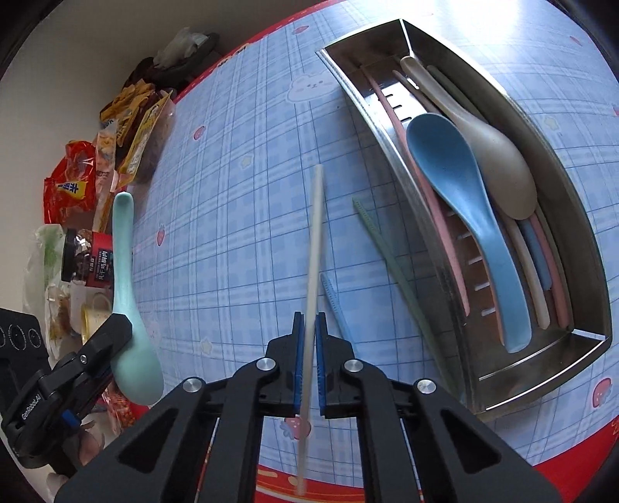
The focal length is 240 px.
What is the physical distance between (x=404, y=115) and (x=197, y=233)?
0.754 ft

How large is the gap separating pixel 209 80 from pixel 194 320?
416mm

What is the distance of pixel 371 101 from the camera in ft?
0.528

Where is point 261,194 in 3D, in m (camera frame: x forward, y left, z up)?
(0.202, 0.041, 0.056)

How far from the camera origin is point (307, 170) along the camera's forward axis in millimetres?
182

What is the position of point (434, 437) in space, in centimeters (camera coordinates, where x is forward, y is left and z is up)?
(4.3, -3.4, -4.8)

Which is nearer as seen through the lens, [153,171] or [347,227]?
[347,227]

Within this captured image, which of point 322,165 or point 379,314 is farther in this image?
point 322,165

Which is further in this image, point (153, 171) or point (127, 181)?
point (153, 171)

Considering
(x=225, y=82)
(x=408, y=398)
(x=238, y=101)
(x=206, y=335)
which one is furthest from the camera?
(x=225, y=82)

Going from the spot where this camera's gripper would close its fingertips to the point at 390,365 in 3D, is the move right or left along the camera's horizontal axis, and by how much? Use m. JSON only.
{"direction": "right", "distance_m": 0.050}

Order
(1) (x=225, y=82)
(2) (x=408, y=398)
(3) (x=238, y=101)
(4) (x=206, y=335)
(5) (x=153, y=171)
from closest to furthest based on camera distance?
1. (2) (x=408, y=398)
2. (4) (x=206, y=335)
3. (3) (x=238, y=101)
4. (1) (x=225, y=82)
5. (5) (x=153, y=171)

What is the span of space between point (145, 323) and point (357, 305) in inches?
12.42

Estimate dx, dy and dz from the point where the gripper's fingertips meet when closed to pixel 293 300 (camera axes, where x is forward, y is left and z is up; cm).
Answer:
(4.2, 1.2, 0.5)

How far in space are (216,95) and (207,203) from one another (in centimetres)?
20.7

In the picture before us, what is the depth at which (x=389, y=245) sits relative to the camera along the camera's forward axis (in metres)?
0.143

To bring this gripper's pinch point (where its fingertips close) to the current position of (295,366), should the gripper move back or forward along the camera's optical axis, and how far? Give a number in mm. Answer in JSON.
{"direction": "back", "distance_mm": 48}

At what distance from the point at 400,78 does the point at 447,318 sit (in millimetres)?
192

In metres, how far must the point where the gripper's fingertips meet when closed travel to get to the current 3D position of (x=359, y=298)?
0.038

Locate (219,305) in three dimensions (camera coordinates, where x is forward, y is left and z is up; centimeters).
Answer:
(20.8, 8.3, -4.4)

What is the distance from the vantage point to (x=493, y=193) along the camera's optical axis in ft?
0.331

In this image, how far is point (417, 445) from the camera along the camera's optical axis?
5.0cm

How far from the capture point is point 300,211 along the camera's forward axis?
0.180m

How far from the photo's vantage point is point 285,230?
18.3cm

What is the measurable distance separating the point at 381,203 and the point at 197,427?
0.505ft

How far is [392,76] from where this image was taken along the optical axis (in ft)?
0.508

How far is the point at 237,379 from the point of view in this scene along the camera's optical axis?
7.0 cm
